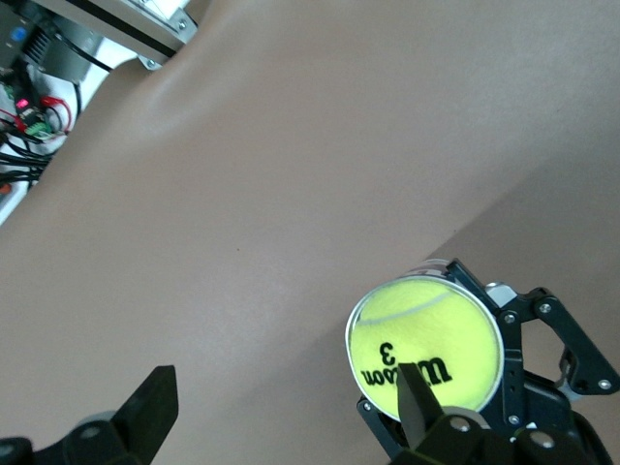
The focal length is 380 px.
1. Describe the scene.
A plain beige surface fills most of the view, with black gripper parts along the bottom. At the lower right, a black gripper holds a clear container with a yellow-green tennis ball showing at its end. Electronics and cables are visible in the top left corner.
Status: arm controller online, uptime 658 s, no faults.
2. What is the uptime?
658 s
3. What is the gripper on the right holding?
It is holding a clear container with a yellow-green tennis ball inside.
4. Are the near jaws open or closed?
Open
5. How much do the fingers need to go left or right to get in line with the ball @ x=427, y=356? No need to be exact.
The lateral move that lines the hand up with the ball @ x=427, y=356 is 3 in to the right.
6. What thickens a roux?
Flour
